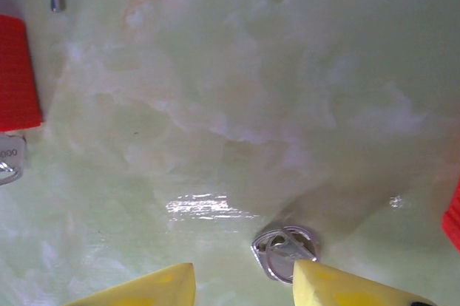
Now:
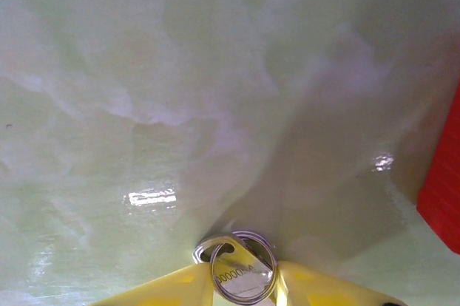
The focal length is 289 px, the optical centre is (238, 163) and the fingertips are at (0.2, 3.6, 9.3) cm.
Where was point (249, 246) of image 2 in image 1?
[299, 241]
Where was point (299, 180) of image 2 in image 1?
[345, 194]
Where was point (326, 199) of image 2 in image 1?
[366, 212]
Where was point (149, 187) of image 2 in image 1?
[228, 188]
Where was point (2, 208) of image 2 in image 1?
[117, 193]
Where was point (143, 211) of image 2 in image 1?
[220, 205]
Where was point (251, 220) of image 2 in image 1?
[304, 221]
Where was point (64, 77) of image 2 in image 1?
[182, 103]
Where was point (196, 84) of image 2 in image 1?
[276, 116]
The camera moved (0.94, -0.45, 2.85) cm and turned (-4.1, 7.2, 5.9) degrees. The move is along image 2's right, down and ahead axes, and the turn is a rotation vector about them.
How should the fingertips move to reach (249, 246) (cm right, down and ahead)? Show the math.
Match in image 1: (299, 241)
Lens distortion: small
Corrected for the turn = (299, 241) rotated by (4.1, -7.2, -5.9) degrees = (268, 213)
Parallax in y = 213 - 246 = -33 px
Pixels from centre = 213 - 163 = 50 px
Depth = (focal length * move down - pixels from centre * move ahead) / parallax = (289 * (-0.45) - 50 * 2.85) / (-33) = (-130.05 - 142.5) / (-33) = -272.55 / (-33) = 8.3 cm
Right of the camera = (x - centre x) * depth / focal length = (249 - 238) * 8.3 / 289 = 0.3 cm
Down from the camera = (y - centre y) * depth / focal length = (246 - 163) * 8.3 / 289 = 2.4 cm
From the fingertips = (right, down, depth) - fingertips = (0.3, 2.4, 8.3) - (0.2, 3.6, 9.3) = (0.1, -1.2, -1.0) cm
Between the fingers? maybe
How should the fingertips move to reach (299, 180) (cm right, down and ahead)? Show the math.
Match in image 1: (345, 194)
Lens distortion: small
Corrected for the turn = (345, 194) rotated by (4.1, -7.2, -5.9) degrees = (307, 164)
Parallax in y = 164 - 180 = -16 px
Pixels from centre = 164 - 163 = 1 px
Depth = (focal length * move down - pixels from centre * move ahead) / parallax = (289 * (-0.45) - 1 * 2.85) / (-16) = (-130.05 - 2.85) / (-16) = -132.9 / (-16) = 8.3 cm
Right of the camera = (x - centre x) * depth / focal length = (299 - 238) * 8.3 / 289 = 1.8 cm
Down from the camera = (y - centre y) * depth / focal length = (180 - 163) * 8.3 / 289 = 0.5 cm
From the fingertips = (right, down, depth) - fingertips = (1.8, 0.5, 8.3) - (0.2, 3.6, 9.3) = (1.6, -3.1, -1.0) cm
Between the fingers? no
